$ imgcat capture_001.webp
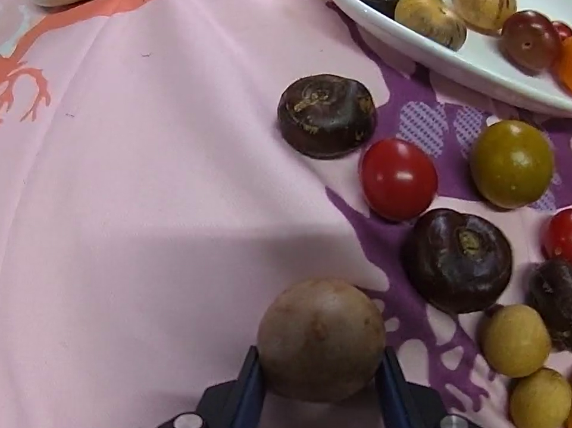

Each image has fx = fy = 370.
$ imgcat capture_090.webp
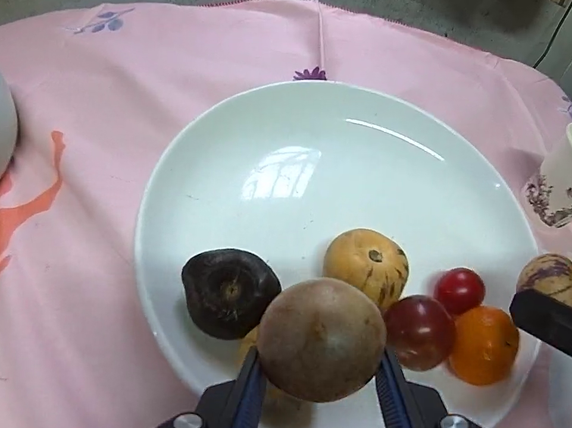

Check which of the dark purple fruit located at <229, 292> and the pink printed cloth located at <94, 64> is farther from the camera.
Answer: The pink printed cloth
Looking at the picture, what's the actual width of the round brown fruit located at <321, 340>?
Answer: 39 mm
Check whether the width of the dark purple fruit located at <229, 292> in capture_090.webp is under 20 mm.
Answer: No
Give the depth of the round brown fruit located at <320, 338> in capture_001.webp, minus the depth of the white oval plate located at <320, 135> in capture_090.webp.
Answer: -147 mm
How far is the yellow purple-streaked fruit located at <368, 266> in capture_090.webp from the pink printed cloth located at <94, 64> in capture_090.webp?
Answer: 276 mm
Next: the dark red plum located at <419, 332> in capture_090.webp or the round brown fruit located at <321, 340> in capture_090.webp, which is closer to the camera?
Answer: The round brown fruit
